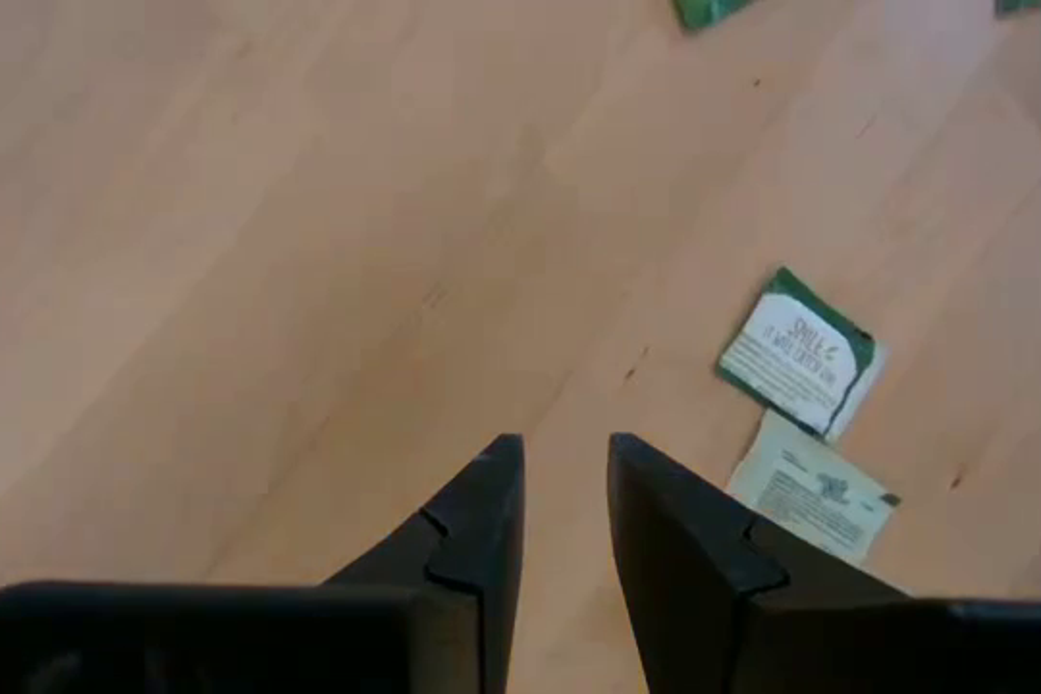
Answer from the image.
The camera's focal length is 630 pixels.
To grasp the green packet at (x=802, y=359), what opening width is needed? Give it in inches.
1.4
